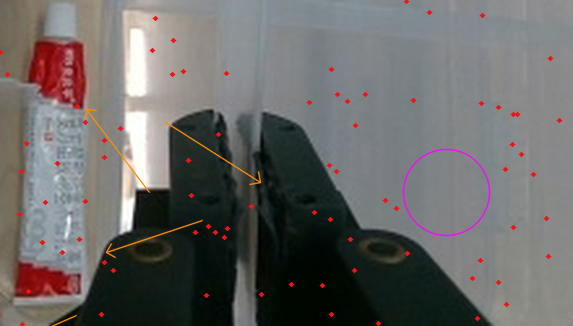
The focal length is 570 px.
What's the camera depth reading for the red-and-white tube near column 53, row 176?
236 mm
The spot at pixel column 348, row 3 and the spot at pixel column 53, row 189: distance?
145 mm
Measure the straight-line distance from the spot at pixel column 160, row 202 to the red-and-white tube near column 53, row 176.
168 mm
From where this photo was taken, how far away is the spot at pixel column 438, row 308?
67 mm
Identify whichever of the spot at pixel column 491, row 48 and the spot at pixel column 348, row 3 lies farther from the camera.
The spot at pixel column 491, row 48
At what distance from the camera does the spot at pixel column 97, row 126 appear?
254 mm
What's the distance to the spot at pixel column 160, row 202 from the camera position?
89 mm
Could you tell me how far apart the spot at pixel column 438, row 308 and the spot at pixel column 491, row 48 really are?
190 mm
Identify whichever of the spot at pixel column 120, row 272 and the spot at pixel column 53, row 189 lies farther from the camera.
The spot at pixel column 53, row 189
